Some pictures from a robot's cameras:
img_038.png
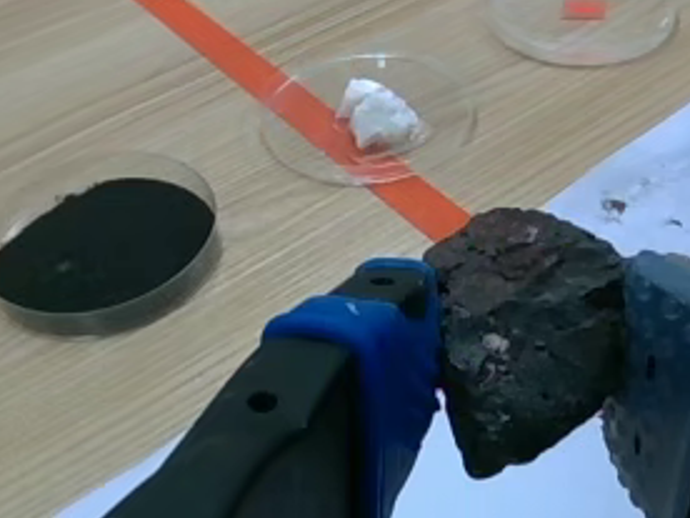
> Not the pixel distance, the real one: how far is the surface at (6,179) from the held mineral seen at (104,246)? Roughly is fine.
roughly 7cm
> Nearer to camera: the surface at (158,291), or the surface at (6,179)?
the surface at (158,291)
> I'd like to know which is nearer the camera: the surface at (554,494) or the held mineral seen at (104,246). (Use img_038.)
the surface at (554,494)
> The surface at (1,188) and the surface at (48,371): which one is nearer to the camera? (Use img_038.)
the surface at (48,371)
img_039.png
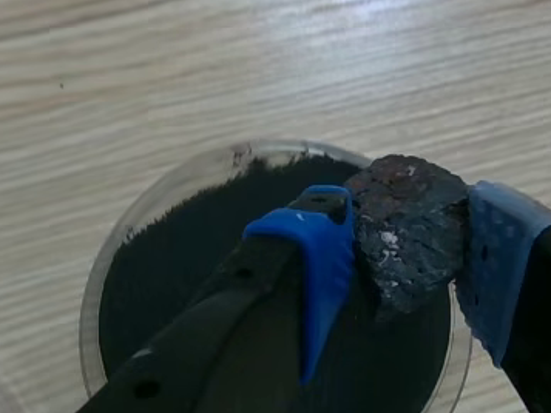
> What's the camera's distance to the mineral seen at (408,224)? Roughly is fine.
roughly 13cm
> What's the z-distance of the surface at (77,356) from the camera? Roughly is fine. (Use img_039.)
roughly 15cm
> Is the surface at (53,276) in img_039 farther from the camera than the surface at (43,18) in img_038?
no
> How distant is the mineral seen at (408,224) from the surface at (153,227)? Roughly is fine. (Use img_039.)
roughly 6cm
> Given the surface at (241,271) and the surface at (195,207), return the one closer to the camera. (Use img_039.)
the surface at (241,271)
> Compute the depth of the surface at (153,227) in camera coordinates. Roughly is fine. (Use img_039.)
roughly 15cm
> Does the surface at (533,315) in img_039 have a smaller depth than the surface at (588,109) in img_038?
yes
